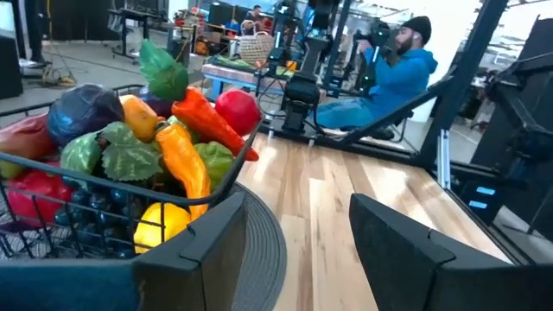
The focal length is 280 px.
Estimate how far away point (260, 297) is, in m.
0.274
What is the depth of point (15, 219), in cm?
22.5
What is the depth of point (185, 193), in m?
0.268
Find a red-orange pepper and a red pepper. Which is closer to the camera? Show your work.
Red-orange pepper: at (193, 111), depth ≈ 30.9 cm
Red pepper: at (37, 181), depth ≈ 22.8 cm
Compare the depths: 22.8 < 30.9
Closer to the camera: red pepper
